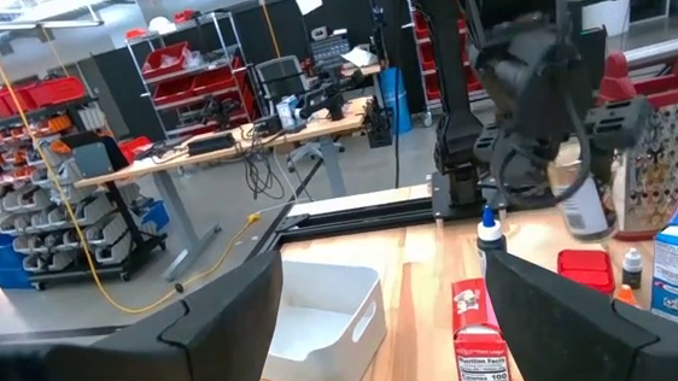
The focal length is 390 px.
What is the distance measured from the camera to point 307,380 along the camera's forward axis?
0.407m

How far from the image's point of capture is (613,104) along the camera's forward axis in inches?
14.74

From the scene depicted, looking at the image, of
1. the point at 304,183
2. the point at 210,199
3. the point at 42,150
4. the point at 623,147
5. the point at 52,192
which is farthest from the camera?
the point at 210,199

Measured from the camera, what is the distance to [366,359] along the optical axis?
0.430 metres

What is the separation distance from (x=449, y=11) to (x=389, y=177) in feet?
8.873

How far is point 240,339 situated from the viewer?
0.253ft

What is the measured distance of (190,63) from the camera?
4632mm

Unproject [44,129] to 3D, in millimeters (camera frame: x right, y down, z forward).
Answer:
(-1781, -367, 2409)

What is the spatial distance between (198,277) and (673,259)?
2.621 meters

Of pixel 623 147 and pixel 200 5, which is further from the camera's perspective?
pixel 200 5

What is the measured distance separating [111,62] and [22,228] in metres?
2.685

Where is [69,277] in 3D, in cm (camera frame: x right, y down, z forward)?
(-199.1, 64.8, 290.3)

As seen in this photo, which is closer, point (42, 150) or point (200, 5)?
point (42, 150)

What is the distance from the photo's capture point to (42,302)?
9.112 ft

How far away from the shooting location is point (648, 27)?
366.7 centimetres

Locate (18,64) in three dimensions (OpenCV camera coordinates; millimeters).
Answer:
(-3569, -1403, 4481)

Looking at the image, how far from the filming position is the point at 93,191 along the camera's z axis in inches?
104.39

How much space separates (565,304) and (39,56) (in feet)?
18.958

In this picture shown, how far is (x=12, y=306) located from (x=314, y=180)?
2.465m

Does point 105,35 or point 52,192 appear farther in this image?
point 105,35

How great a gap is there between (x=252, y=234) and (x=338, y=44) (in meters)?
2.622

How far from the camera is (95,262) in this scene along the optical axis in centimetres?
273.1

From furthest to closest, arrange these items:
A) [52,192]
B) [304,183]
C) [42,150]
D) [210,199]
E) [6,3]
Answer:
[6,3]
[210,199]
[304,183]
[52,192]
[42,150]
